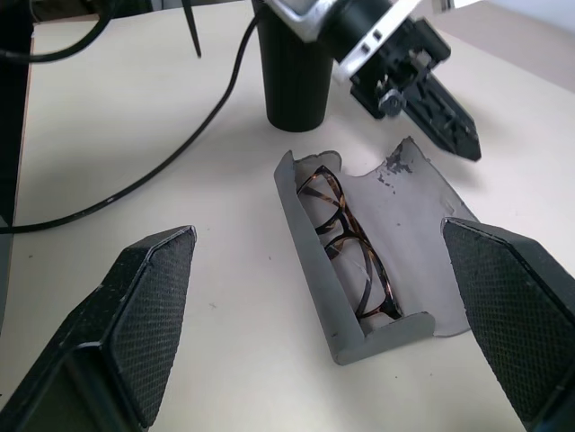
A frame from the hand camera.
<question>How far is the spot at pixel (401, 242) from where the picture was taken? I need it in centimetres.</question>
<answer>26.0</answer>
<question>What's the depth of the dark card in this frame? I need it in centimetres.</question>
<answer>no dark card in view</answer>
<question>quick q: the spot at pixel (46, 355) under 10 cm from the cam? Reply YES or NO.</question>
<answer>YES</answer>
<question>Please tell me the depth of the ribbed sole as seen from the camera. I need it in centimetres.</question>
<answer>no ribbed sole visible</answer>
<question>Where in the image do you see the black cup, and how far from the camera (in centimetres)?</question>
<answer>(295, 77), 30.9 cm</answer>
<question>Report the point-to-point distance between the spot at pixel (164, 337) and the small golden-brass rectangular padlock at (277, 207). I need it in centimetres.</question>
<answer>can't see any small golden-brass rectangular padlock</answer>
